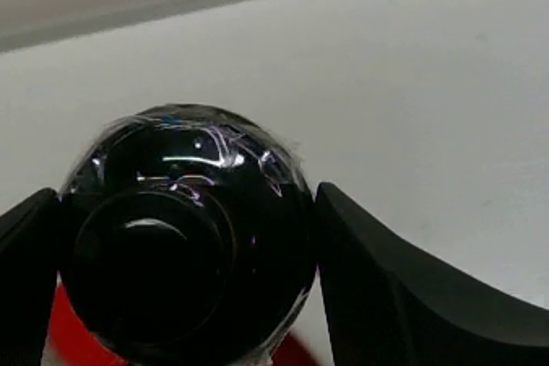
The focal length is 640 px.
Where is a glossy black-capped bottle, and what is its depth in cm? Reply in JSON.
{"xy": [187, 249], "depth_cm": 11.3}
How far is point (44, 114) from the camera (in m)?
0.621
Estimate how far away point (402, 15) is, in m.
0.541
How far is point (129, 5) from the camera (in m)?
0.660
